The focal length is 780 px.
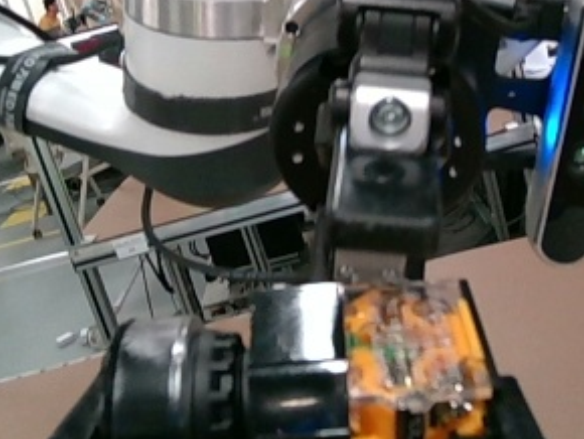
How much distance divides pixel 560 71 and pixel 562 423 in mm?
673

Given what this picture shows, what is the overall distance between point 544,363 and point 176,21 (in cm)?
75.7

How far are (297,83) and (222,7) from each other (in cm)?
10.2

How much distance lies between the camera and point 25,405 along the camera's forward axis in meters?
1.256

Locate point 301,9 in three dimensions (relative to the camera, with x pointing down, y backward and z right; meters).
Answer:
(-0.078, -0.282, 0.003)

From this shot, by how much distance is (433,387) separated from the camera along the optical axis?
0.132m

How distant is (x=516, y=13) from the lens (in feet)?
0.893

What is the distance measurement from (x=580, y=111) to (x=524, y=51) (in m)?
0.034

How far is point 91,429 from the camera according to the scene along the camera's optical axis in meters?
0.140

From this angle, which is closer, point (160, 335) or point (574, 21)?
point (160, 335)

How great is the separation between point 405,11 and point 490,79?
0.241 ft

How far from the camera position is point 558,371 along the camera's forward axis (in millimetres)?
929

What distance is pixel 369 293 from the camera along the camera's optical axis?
15.4cm

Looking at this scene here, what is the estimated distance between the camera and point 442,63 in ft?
0.736

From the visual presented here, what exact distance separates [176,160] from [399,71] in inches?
7.82

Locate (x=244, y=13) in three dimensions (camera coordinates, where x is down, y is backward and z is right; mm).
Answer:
(-91, -337, -21)

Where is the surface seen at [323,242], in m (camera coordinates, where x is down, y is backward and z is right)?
(0.005, -0.192, 0.008)

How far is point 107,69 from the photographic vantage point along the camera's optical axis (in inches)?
16.27

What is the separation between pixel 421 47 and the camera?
0.215 m
